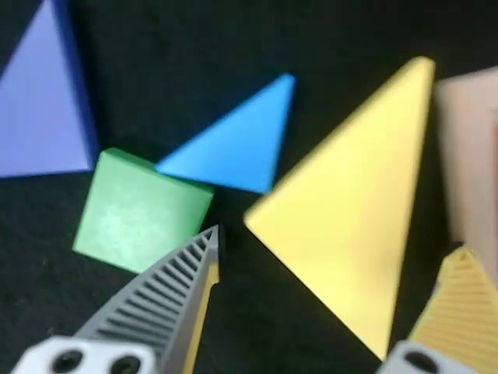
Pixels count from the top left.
The purple triangle at pixel (40,102) sits 99 millimetres from the camera.
The real width of the green square is roughly 33 millimetres.
In the real scene, the purple triangle at pixel (40,102) and the green square at pixel (136,211) are separated by 40 millimetres, point to point.
Seen from the camera, the blue triangle at pixel (234,144) lies at a depth of 100 millimetres.
